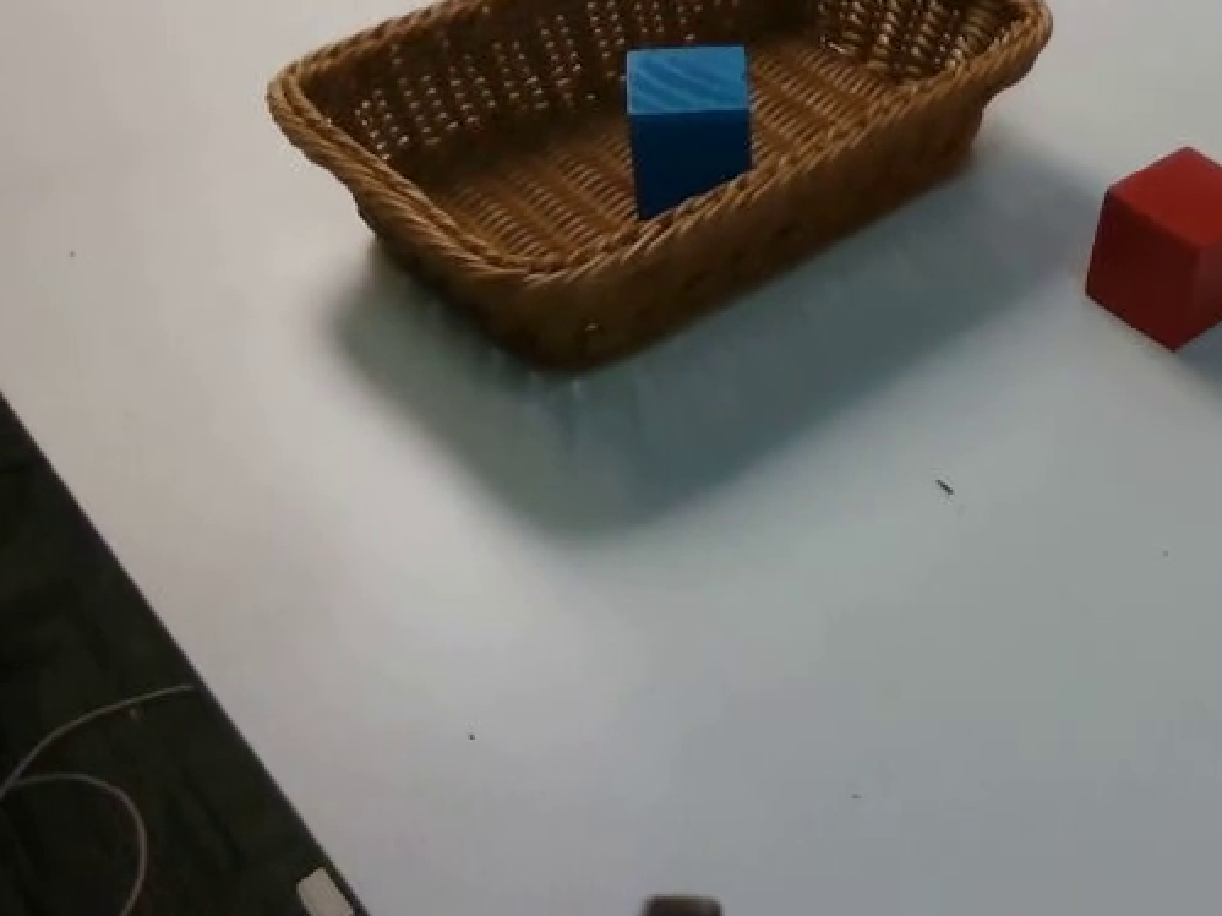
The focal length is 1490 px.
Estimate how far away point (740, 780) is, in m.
0.462
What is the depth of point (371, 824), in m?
0.451
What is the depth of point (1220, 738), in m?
0.474
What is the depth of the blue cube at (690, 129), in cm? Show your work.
Real size ≈ 4.9 cm
Edges: (629, 133), (751, 127)
Size in the image = √((751 − 629)² + (133 − 127)²) = 122 px
Depth = focal length × real size / size in the image = 1490 × 4.9 / 122 = 59.8 cm
